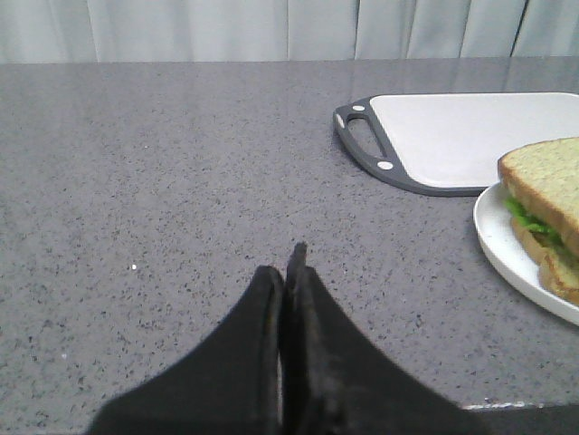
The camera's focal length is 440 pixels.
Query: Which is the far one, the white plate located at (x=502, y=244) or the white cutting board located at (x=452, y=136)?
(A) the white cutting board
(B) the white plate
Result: A
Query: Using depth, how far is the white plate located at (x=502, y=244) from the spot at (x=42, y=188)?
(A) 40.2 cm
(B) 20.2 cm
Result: A
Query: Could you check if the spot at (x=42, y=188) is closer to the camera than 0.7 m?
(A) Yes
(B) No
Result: A
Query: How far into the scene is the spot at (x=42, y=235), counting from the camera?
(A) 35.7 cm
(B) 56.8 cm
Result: A
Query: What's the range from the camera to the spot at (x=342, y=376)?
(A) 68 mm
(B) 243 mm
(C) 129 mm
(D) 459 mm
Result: A
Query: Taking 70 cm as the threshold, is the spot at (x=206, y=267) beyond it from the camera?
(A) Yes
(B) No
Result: B
